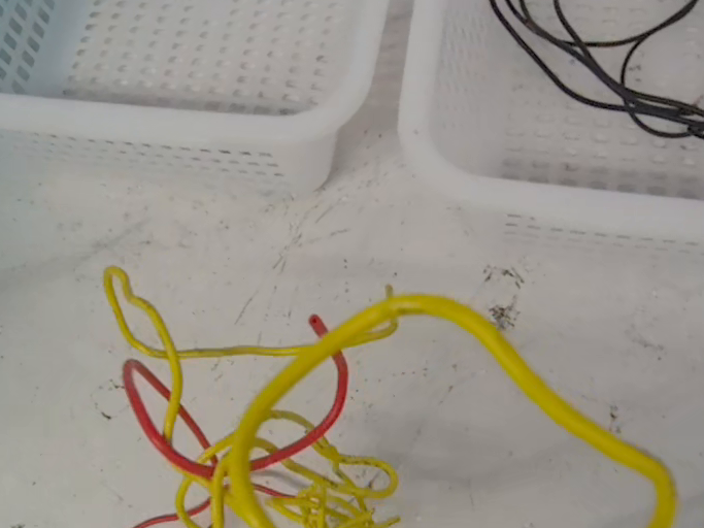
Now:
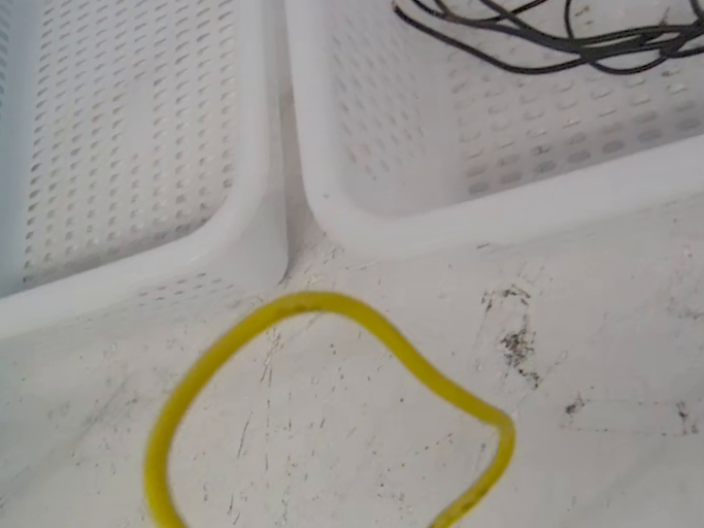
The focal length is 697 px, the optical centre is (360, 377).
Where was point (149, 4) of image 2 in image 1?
out of view
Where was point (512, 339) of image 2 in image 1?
[499, 311]
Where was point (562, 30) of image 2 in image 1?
[617, 76]
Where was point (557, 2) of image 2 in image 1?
[619, 52]
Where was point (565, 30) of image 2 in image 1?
[619, 77]
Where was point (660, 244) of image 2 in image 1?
[636, 280]
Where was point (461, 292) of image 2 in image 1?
[468, 257]
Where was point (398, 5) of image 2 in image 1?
out of view
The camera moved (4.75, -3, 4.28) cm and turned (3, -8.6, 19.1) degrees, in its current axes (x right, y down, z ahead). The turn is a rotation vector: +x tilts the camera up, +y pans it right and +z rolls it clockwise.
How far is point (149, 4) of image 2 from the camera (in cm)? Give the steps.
In image 1: out of view, so can't triangulate
Depth by eye ≈ 46.1 cm
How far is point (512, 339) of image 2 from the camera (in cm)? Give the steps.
In image 1: (499, 311)
Lens distortion: small
With the camera's turn undone = (499, 311) rotated by (-3, 8.6, -19.1) degrees = (584, 284)
Disparity in x = 584 − 512 = 72 px
Pixels from centre = 584 − 360 = 224 px
Depth = (focal length × move right − pixels from centre × move ahead) / disparity = (697 × 4.75 − 224 × 4.28) / 72 = (3310.75 − 958.72) / 72 = 2352.03 / 72 = 32.7 cm
